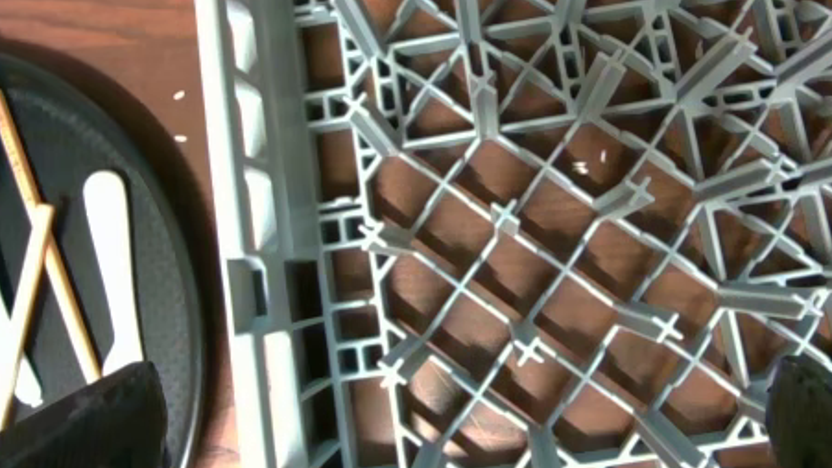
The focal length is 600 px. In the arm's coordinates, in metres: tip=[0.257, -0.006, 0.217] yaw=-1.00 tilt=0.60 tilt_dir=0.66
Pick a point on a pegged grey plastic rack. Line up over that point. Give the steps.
Pegged grey plastic rack: at (631, 107)
Going straight down, the gripper lands at: (490, 327)
Error right in the image ≈ 0.075 m
Error up in the image ≈ 0.115 m
Image right, in the arm's axes = (cos(yaw), sin(yaw)) = (cos(-1.00), sin(-1.00)) = (0.540, -0.841)
Image up, in the arm's axes = (-sin(yaw), cos(yaw)) = (0.841, 0.540)
Move = error right * image right + error up * image up = 0.075 * (0.540, -0.841) + 0.115 * (0.841, 0.540) = (0.137, -0.001) m
Goal = tip + move = (0.257, -0.006) + (0.137, -0.001) = (0.394, -0.007) m
Distance to move = sqrt(0.137^2 + (-0.001)^2) = 0.137 m
Lined up to begin with (within 0.02 m)? 0.137 >= 0.02, so no
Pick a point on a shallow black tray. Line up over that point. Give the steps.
Shallow black tray: at (74, 140)
Going straight down, the gripper lands at: (490, 327)
Error right in the image ≈ -0.237 m
Error up in the image ≈ 0.101 m
Image right, in the arm's axes = (cos(yaw), sin(yaw)) = (cos(-1.00), sin(-1.00)) = (0.540, -0.841)
Image up, in the arm's axes = (-sin(yaw), cos(yaw)) = (0.841, 0.540)
Move = error right * image right + error up * image up = -0.237 * (0.540, -0.841) + 0.101 * (0.841, 0.540) = (-0.043, 0.254) m
Goal = tip + move = (0.257, -0.006) + (-0.043, 0.254) = (0.214, 0.248) m
Distance to move = sqrt((-0.043)^2 + 0.254^2) = 0.258 m
Lined up to begin with (within 0.02 m)? 0.258 >= 0.02, so no
